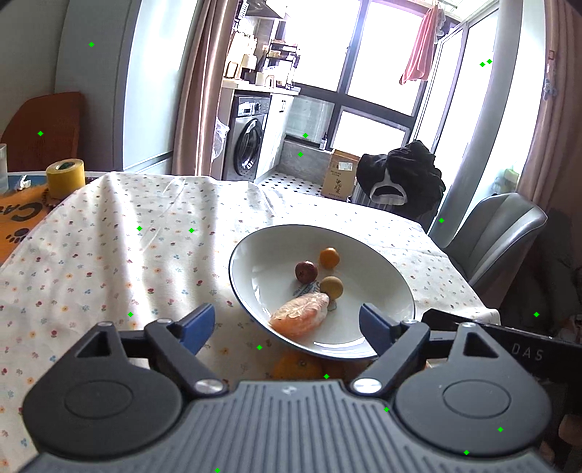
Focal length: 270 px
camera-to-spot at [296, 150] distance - 108.0 in.
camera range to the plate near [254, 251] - 12.1 in.
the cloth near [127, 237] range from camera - 11.6 in.
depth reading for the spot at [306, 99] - 101.4 in.
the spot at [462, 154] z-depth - 43.0 in.
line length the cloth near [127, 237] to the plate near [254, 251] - 6.4 in.
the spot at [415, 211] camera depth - 46.0 in.
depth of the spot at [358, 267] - 13.3 in.
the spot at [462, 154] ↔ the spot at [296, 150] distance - 74.9 in.
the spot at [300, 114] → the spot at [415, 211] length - 78.8 in.
